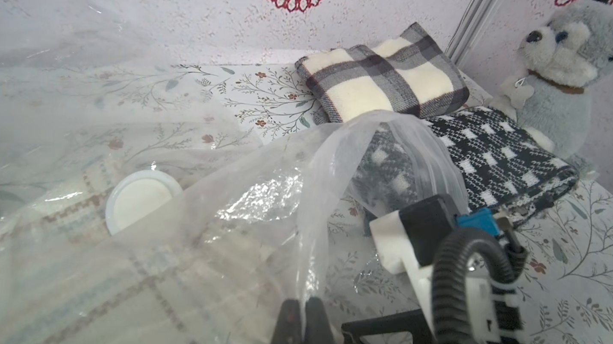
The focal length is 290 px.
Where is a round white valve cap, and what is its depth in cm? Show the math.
Pixel: (142, 199)
Edge pixels: (125, 177), (148, 214)
Size in pixels = √((148 - 125)² + (214 - 177)²) = 44 px
Physical size ≈ 3.8 cm
Distance = focal length × physical size / size in pixels = 290 × 3.8 / 44 = 25.0 cm
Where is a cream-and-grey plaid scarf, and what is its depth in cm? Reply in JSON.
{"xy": [384, 84], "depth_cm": 43.8}
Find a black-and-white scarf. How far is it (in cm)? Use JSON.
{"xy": [496, 164], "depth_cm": 35.9}
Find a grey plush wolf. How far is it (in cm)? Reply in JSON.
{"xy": [562, 74], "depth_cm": 39.4}
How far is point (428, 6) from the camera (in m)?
0.635
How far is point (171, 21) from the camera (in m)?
0.469
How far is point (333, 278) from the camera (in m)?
0.274
